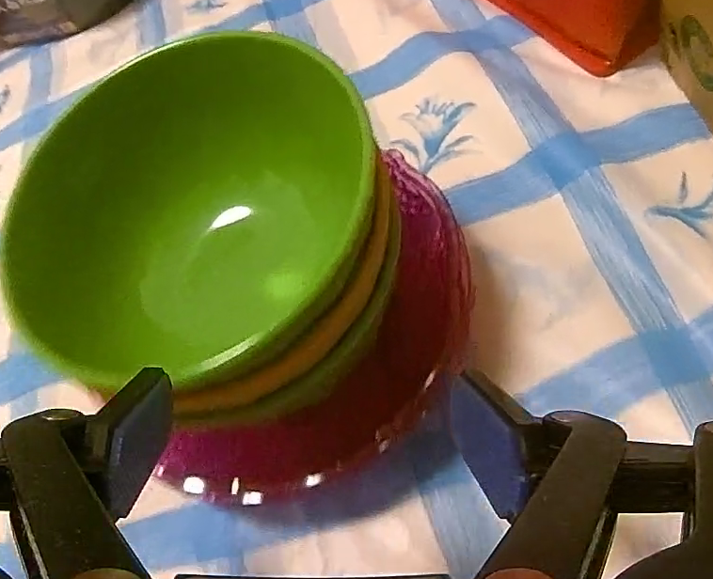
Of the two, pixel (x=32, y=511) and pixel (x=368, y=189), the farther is pixel (x=368, y=189).
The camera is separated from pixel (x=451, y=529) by 281 mm.
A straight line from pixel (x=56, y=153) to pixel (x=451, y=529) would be 227 mm long.
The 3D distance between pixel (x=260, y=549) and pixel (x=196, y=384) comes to 125 mm.
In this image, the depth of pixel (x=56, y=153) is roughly 271 mm.
